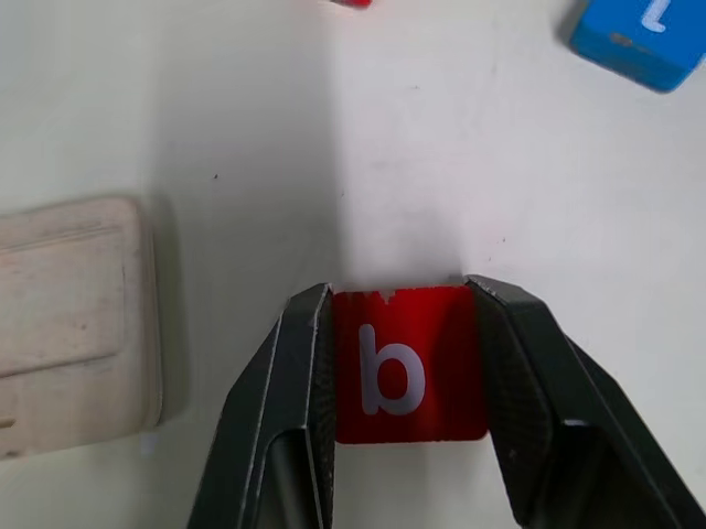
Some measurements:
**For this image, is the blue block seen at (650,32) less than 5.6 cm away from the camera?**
Nope.

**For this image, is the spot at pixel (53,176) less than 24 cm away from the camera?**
Yep.

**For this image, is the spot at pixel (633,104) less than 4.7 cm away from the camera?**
Nope.

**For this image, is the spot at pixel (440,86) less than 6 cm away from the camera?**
Nope.

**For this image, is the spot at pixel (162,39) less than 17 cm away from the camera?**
Yep.

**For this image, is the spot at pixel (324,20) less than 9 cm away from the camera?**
Nope.

